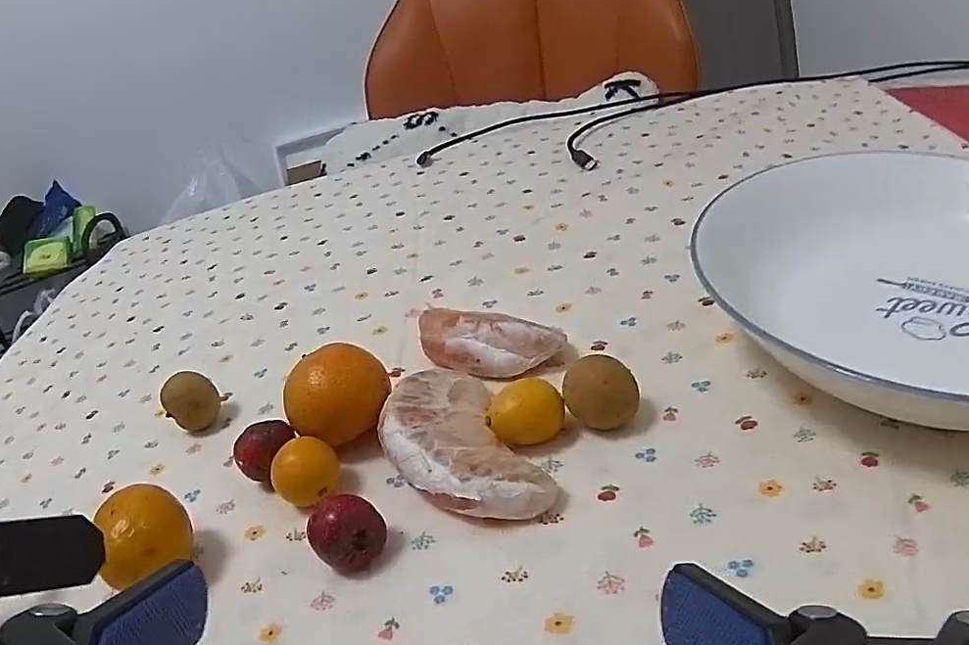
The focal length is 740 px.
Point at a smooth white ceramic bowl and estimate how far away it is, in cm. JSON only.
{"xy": [928, 291], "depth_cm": 26.0}
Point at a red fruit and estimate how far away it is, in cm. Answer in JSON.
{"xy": [346, 529], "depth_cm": 22.4}
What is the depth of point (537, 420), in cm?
25.1
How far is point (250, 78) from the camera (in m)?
1.699
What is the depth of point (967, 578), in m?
0.160
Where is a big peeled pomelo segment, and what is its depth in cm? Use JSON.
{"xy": [438, 440], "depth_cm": 24.7}
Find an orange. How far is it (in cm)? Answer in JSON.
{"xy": [335, 392], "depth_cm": 26.9}
